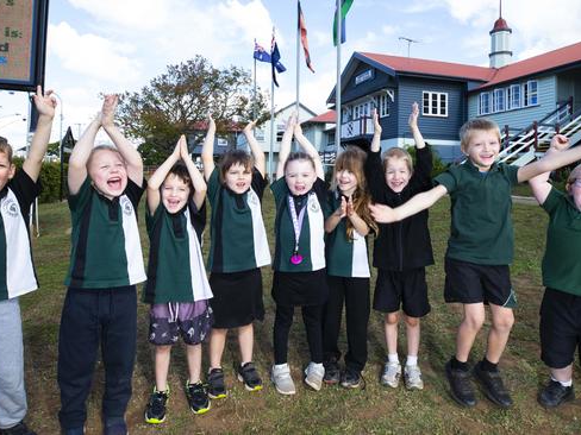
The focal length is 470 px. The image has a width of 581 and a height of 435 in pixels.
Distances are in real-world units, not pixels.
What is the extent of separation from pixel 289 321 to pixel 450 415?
1200mm

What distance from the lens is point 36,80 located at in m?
3.49

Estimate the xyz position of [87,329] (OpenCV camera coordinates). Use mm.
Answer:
(-1145, 634, 2642)

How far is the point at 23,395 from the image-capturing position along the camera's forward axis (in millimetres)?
2643

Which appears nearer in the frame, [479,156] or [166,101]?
[479,156]

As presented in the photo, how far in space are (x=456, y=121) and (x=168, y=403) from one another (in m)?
24.8

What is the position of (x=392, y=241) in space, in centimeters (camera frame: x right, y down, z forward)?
(72, 17, 340)

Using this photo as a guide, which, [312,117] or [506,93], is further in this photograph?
[312,117]

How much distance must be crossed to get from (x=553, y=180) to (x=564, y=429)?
598 inches

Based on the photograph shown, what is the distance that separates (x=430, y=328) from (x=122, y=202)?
309cm

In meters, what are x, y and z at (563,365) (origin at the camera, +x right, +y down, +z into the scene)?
(1.74, 0.94, 3.08)

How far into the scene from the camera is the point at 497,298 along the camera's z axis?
3237mm

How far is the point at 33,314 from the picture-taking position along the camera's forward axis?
16.0 ft

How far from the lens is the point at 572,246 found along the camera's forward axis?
3032 millimetres

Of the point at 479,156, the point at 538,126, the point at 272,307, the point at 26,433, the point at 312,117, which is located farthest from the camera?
the point at 312,117

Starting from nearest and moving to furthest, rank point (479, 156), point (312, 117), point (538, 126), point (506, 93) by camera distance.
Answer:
point (479, 156)
point (538, 126)
point (506, 93)
point (312, 117)

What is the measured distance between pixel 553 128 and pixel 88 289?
20776 mm

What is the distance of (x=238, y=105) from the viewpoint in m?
26.1

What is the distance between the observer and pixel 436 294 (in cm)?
560

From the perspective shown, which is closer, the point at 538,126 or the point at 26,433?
the point at 26,433

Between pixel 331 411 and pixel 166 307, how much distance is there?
4.12 feet

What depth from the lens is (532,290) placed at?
574 centimetres

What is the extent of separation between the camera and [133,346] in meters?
2.78
